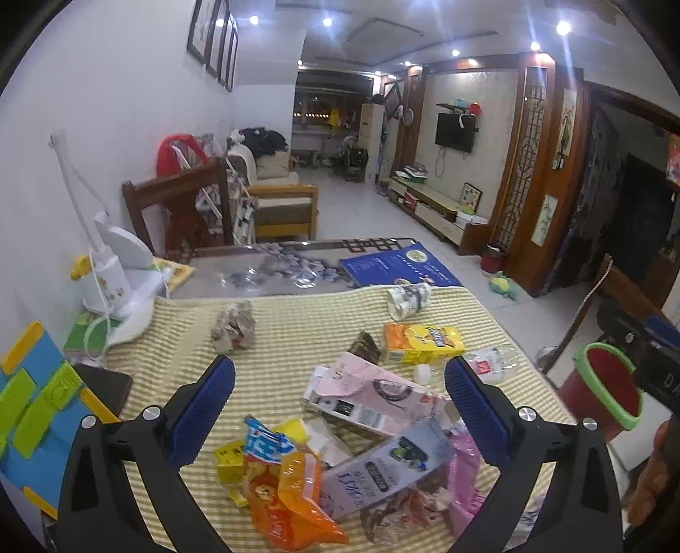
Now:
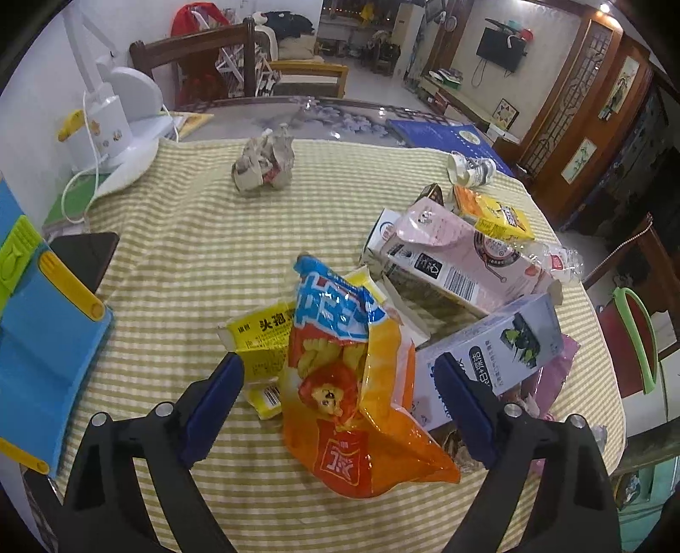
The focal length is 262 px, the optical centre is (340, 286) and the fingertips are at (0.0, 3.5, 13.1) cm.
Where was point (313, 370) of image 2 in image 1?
[254, 477]
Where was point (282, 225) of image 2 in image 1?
[249, 378]
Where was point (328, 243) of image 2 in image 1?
[282, 391]
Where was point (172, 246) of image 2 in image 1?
[173, 393]
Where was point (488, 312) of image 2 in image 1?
[393, 434]
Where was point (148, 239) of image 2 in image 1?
[154, 384]
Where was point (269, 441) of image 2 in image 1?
[244, 521]
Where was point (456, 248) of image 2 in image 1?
[361, 394]
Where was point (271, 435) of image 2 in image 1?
[246, 517]
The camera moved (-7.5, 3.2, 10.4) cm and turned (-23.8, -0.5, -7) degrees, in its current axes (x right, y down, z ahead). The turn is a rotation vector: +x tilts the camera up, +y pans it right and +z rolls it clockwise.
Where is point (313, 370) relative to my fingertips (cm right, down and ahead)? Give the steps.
Match in image 1: (254, 477)
Lens distortion: too large to triangulate
Depth: about 11.5 cm
Right of the camera = (x - centre x) * depth / focal length = (313 - 340) * 11.5 / 262 = -1.2 cm
Down from the camera = (y - centre y) * depth / focal length = (370 - 286) * 11.5 / 262 = 3.7 cm
From the fingertips = (right, down, depth) - fingertips = (-1.2, 3.7, 11.5) - (0.0, 3.5, 13.1) = (-1.2, 0.2, -1.6) cm
Between the fingers? yes
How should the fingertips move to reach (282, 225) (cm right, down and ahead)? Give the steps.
Match in image 1: (249, 378)
Lens distortion: too large to triangulate
Depth: about 27.3 cm
Right of the camera: about -6.2 cm
Down from the camera: about -6.6 cm
From the fingertips = (right, down, depth) - fingertips = (-6.2, -6.6, 27.3) - (0.0, 3.5, 13.1) = (-6.2, -10.1, 14.2) cm
Between the fingers? no
